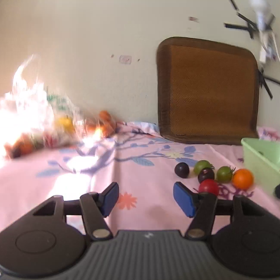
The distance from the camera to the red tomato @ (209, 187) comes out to 18.8 centimetres.
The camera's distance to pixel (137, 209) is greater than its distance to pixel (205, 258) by 13.5 centimetres.
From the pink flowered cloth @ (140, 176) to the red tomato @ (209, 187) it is 10.2 centimetres.
